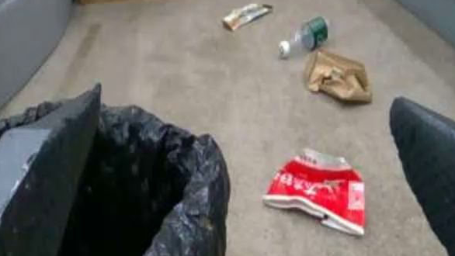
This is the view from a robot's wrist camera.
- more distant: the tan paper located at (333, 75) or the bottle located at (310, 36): the bottle
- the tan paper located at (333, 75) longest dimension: 15.7 cm
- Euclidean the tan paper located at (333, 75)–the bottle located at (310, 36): 19.9 cm
